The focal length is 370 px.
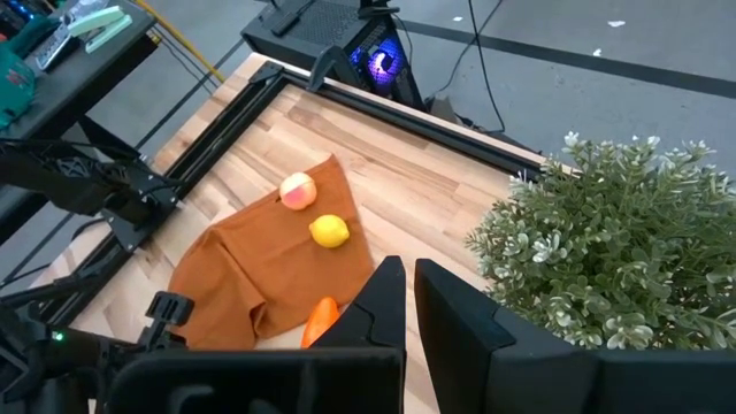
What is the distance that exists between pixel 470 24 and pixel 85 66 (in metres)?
1.660

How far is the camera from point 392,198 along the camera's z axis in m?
0.518

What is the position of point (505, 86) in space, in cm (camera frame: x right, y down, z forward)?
(59.4, -52.4, 158.0)

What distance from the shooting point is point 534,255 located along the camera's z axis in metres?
0.217

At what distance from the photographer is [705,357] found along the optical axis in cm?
3.6

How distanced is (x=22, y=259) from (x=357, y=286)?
2.845m

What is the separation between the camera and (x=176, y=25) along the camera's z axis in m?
3.318

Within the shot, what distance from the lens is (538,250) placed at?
21.5 cm

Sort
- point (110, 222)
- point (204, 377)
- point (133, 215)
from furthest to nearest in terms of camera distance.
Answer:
point (110, 222) → point (133, 215) → point (204, 377)

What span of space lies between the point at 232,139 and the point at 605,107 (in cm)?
132.8

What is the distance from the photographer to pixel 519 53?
163.9 cm

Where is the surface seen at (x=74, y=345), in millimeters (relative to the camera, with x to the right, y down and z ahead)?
(-268, 124, 343)

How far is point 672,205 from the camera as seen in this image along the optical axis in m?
0.196

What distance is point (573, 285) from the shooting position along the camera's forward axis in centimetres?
20.0

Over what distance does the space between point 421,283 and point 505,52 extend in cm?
184.9

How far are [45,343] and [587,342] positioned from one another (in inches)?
16.11

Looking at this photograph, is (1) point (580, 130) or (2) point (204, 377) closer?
(2) point (204, 377)

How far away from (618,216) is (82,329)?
0.765m

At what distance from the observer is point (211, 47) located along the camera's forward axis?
2856 mm

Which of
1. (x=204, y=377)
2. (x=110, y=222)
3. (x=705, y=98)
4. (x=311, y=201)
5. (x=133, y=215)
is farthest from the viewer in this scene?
(x=705, y=98)

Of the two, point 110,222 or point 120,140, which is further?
point 120,140

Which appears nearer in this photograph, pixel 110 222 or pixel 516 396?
pixel 516 396

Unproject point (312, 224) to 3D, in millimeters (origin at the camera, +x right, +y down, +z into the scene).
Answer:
(-70, 19, 502)
